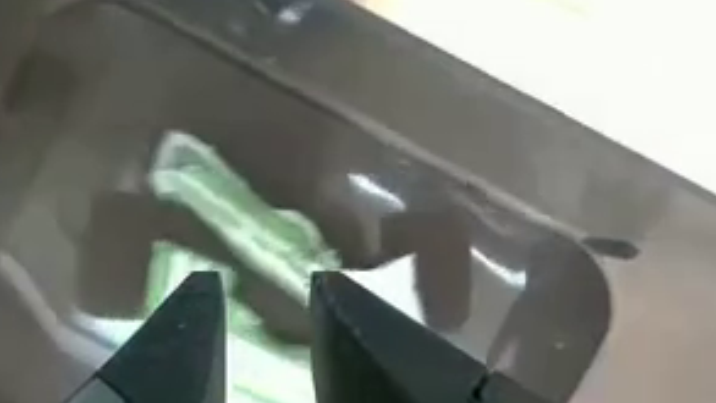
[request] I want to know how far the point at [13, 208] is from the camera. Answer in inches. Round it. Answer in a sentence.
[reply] The distance from the camera to the point at [13, 208] is 8 inches.
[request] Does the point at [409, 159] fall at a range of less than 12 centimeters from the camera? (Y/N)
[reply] N.
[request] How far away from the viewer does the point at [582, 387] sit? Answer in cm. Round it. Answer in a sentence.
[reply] In camera coordinates, the point at [582, 387] has a depth of 22 centimeters.
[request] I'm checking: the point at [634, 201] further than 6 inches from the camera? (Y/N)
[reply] Y.
